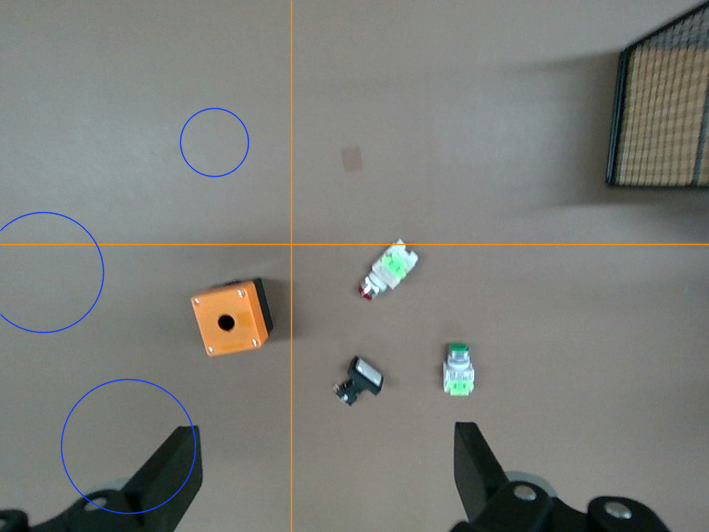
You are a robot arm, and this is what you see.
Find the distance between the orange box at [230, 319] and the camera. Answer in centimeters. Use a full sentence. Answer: The camera sees the orange box at [230, 319] at a depth of 54.0 centimetres.
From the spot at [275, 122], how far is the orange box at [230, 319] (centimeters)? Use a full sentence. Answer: The actual distance between the spot at [275, 122] and the orange box at [230, 319] is close to 25.2 centimetres.
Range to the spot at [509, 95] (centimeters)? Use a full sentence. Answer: The spot at [509, 95] appears at a camera distance of 50.7 centimetres.
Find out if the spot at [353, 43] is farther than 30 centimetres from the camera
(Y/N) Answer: Y
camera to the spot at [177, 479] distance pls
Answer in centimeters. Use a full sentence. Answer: The camera is separated from the spot at [177, 479] by 13.0 centimetres.
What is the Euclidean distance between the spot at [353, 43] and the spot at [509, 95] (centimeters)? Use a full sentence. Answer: Between the spot at [353, 43] and the spot at [509, 95], the distance is 19.4 centimetres.
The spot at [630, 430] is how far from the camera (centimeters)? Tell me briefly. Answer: The spot at [630, 430] is at a depth of 59.1 centimetres.
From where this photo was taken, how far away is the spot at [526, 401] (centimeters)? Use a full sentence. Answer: The estimated depth of the spot at [526, 401] from the camera is 59.1 centimetres.
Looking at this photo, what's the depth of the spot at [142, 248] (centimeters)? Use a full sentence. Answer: Judging by eye, the spot at [142, 248] is 57.5 centimetres from the camera.
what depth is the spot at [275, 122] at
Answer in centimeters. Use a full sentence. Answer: In camera coordinates, the spot at [275, 122] has a depth of 52.9 centimetres.
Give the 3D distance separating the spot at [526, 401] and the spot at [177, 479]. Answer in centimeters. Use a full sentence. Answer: The Euclidean distance from the spot at [526, 401] to the spot at [177, 479] measures 55.6 centimetres.
